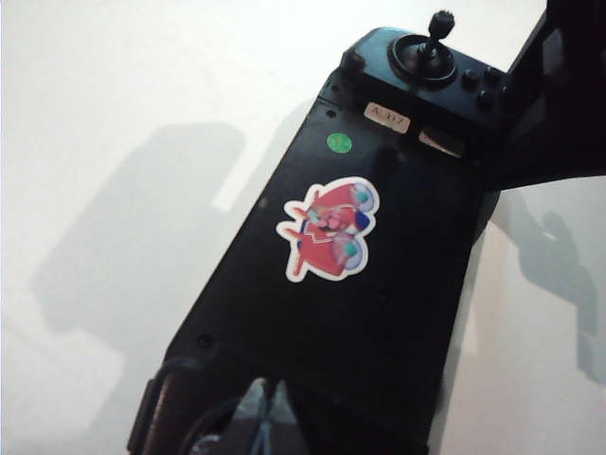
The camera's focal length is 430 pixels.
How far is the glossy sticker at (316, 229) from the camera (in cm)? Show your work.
Physical span ≈ 3.5 cm
Edge pixels: (276, 231), (372, 228)
Span in pixels = sqrt((372 - 276)^2 + (231 - 228)^2) = 96 px
Depth = focal length * physical span / span in pixels = 430 * 3.5 / 96 = 15.7 cm
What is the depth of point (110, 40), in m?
0.193
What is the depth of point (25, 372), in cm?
13.4
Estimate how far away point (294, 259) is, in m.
0.145
